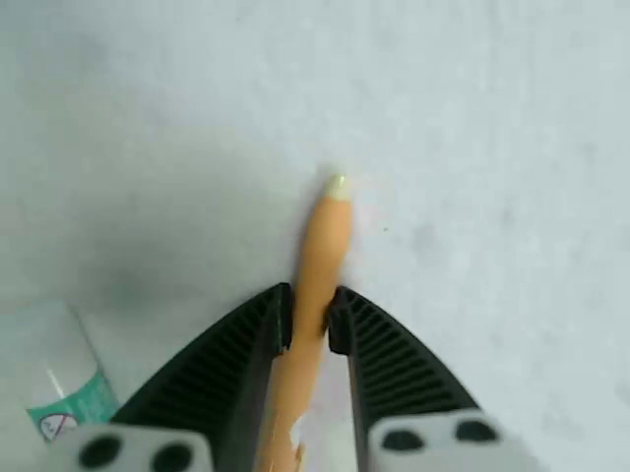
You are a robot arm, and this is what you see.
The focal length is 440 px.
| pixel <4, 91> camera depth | 11 cm |
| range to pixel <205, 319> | 13 cm |
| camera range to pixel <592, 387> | 14 cm |
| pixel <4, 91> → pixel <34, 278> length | 5 cm |
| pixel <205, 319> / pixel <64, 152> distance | 6 cm |
